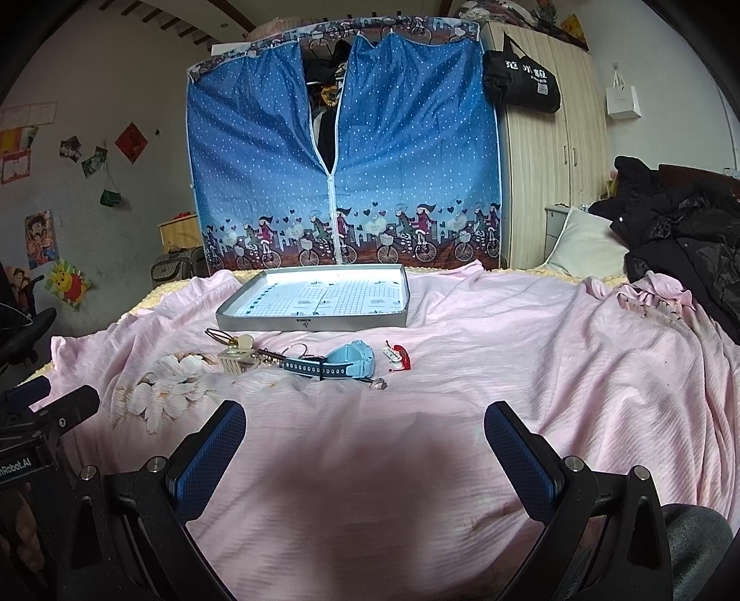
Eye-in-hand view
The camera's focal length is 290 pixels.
Measured from the camera, is pixel (384,266) farther than pixel (342,224)? Write 1 for yes and 0 for no.
0
Need depth of pixel (472,161) from the camera. Round it.
1.03 meters.
I want to know how far pixel (472,161) is from pixel (246,170). Round it.
1.04 meters.
please estimate depth for pixel (282,131)
Round it.
1.04 meters.
How far into the scene is pixel (433,194), counting from the camera? Round it.
1.11 meters.
